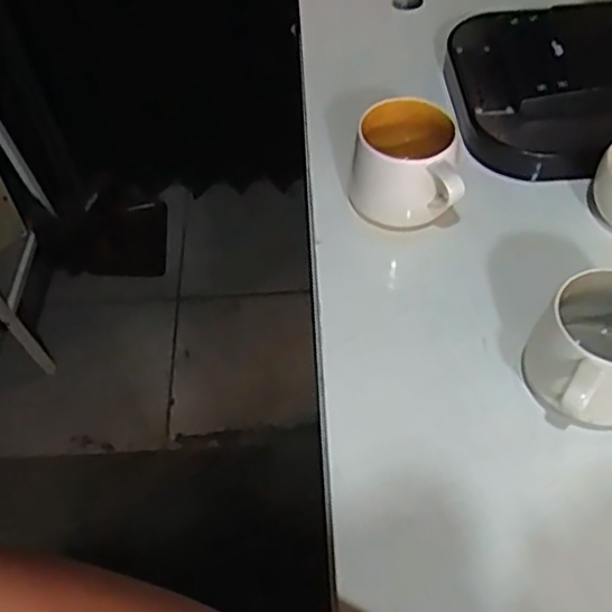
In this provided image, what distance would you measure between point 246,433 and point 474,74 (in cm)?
105.0

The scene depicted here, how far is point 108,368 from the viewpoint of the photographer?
1652 mm

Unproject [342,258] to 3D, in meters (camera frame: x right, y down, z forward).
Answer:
(0.030, -0.038, 0.588)

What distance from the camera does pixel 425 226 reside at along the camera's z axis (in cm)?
60.2

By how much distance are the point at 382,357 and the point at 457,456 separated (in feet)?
0.317

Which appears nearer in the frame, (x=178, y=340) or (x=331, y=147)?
(x=331, y=147)

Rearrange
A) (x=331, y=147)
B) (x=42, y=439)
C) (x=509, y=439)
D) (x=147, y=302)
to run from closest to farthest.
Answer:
(x=509, y=439), (x=331, y=147), (x=42, y=439), (x=147, y=302)

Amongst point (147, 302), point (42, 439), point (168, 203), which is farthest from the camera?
point (168, 203)

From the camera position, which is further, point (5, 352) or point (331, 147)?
point (5, 352)

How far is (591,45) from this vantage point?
0.640m

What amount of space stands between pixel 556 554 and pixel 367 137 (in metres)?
0.350

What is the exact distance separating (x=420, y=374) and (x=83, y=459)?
118.7 cm

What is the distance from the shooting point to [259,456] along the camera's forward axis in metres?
1.417

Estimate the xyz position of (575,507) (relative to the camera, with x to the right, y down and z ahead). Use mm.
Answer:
(168, 126, 446)

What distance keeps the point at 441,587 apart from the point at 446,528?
0.038 meters

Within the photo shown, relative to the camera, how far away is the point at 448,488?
46.8 centimetres

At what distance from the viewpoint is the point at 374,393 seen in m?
0.524

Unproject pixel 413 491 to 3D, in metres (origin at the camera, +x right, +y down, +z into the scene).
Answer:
(0.069, 0.120, 0.464)

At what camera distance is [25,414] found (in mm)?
1582

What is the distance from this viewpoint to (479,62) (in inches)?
26.96

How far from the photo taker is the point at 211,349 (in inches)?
63.21

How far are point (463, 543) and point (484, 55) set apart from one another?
0.461m

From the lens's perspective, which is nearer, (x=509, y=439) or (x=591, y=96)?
(x=509, y=439)
